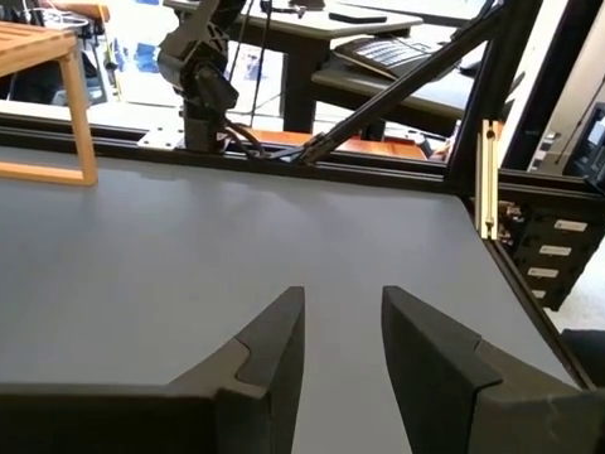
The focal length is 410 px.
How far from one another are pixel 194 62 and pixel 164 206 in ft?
0.570

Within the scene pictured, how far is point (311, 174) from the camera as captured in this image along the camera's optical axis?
56.2 cm

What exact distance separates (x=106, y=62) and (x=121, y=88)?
1.162 feet

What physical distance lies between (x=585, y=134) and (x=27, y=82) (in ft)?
12.104

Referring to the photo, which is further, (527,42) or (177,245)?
(527,42)

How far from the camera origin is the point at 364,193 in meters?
0.548

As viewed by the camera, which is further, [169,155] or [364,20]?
[364,20]

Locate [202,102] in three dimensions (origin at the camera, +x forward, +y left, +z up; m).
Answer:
(0.516, 0.126, 0.157)

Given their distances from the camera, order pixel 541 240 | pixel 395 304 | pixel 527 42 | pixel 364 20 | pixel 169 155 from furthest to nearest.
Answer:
pixel 364 20, pixel 541 240, pixel 169 155, pixel 527 42, pixel 395 304

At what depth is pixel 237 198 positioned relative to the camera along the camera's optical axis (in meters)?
0.499

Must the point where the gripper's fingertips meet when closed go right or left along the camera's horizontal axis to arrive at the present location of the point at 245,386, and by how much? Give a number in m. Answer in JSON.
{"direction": "left", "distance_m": 0.018}

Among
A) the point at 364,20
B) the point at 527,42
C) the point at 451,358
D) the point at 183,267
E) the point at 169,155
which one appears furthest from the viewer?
the point at 364,20

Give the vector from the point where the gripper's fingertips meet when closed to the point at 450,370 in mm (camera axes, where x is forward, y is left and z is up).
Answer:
(-44, -14, -3)

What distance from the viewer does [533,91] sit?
5.656 feet

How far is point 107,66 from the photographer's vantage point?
92.57 inches

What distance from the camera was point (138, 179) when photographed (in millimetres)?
509

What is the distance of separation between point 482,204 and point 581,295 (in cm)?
175.3

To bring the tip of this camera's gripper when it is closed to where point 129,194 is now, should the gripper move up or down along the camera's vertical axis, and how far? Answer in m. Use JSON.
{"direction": "up", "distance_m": 0.057}

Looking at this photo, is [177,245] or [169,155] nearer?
[177,245]

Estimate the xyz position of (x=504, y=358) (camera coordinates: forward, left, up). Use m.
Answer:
(0.067, -0.033, -0.022)

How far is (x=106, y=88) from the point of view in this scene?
7.705ft

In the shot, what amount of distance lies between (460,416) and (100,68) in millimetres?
2643

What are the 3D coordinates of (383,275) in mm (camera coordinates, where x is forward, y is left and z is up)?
(403, -80, -48)

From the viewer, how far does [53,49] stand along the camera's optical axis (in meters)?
0.380

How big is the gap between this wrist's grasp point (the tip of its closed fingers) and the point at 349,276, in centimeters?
28.9

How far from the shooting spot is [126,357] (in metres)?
0.288

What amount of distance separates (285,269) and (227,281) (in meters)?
0.058
